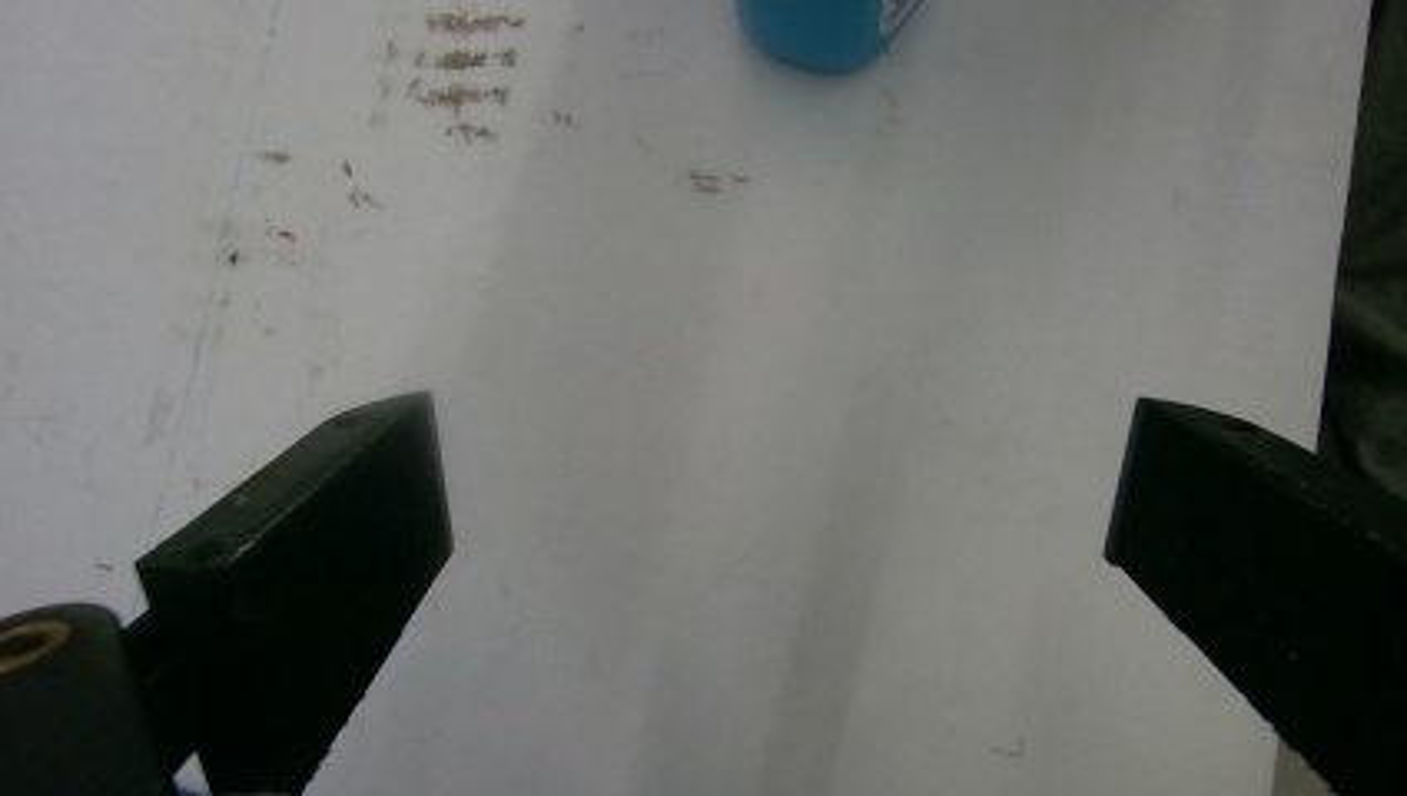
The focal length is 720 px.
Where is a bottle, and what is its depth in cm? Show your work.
Location: (827, 34)
Edge pixels: (748, 36), (894, 36)
Size in pixels = 894 - 748 = 146 px
Actual size ~ 3.8 cm
Distance from the camera = focal length * actual size / size in pixels = 720 * 3.8 / 146 = 18.7 cm
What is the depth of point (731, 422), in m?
0.190
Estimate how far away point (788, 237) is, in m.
0.194
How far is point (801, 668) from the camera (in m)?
0.182
